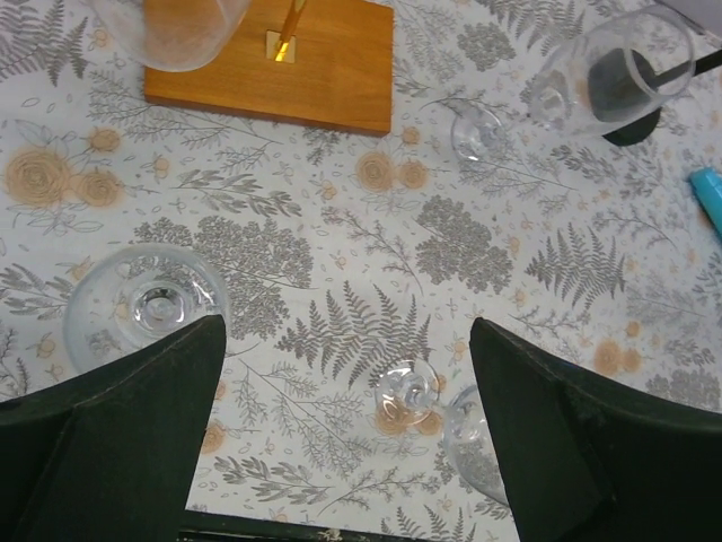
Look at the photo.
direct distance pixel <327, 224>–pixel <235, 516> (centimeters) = 27
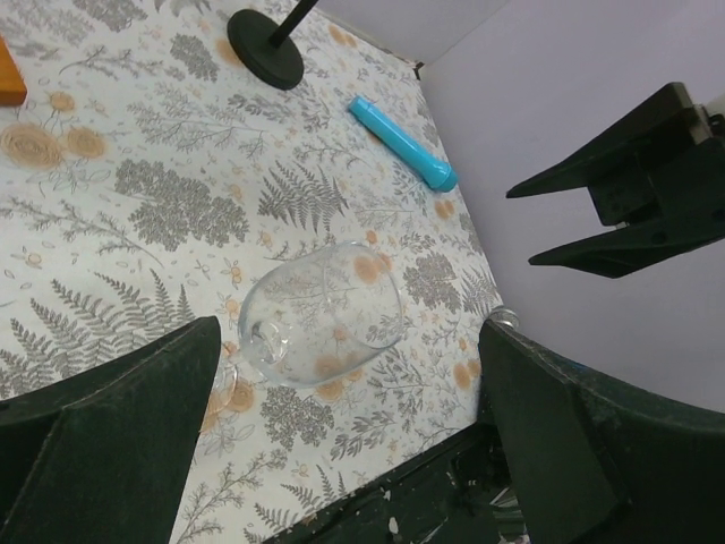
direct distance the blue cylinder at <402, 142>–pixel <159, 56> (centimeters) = 39
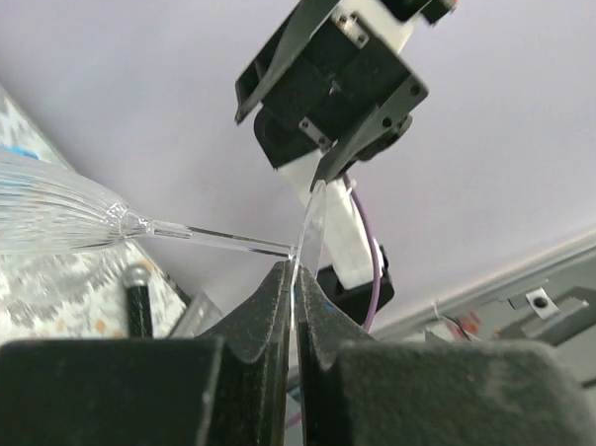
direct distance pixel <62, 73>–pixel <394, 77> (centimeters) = 71
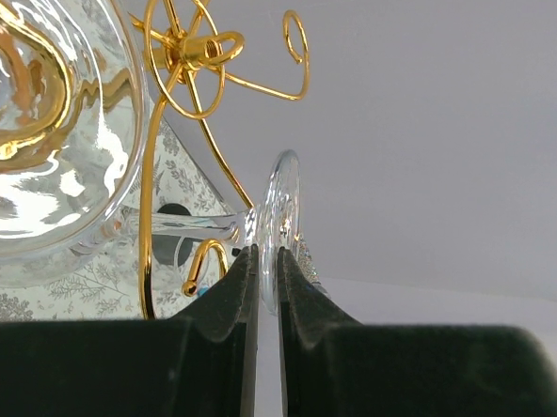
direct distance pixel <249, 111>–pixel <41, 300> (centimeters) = 41
